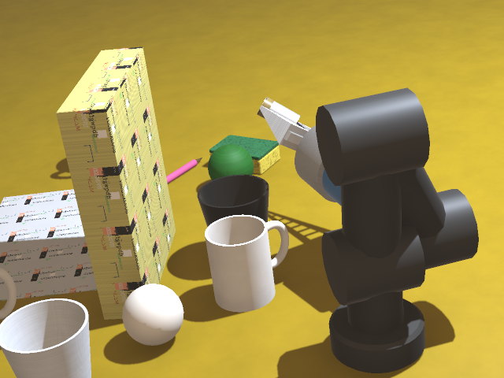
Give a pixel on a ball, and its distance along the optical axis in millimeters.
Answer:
(230,161), 1245 millimeters

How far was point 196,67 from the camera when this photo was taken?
5.939 ft

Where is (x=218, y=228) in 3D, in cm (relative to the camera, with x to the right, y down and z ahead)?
(-3.9, 4.6, 102.4)

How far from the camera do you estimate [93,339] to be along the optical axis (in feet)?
3.26

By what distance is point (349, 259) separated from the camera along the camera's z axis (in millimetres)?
833

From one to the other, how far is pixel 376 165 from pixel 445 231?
0.483ft

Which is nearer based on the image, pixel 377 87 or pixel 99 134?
pixel 99 134

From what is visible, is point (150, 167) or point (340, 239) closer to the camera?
point (340, 239)

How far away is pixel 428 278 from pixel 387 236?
0.22 metres

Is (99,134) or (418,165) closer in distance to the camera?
(418,165)

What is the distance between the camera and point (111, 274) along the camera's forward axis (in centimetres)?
99.3

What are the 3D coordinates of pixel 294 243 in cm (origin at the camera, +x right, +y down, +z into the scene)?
(5.4, 7.0, 112.8)

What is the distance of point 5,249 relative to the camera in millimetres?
1206

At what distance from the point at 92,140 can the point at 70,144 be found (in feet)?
0.08

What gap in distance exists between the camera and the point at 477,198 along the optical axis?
1.18m

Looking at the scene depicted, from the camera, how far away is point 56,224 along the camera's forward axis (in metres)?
1.25

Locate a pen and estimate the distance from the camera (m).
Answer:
(182, 170), 1.348 m

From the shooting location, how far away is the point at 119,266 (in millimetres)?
988

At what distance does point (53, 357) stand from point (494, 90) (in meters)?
0.96
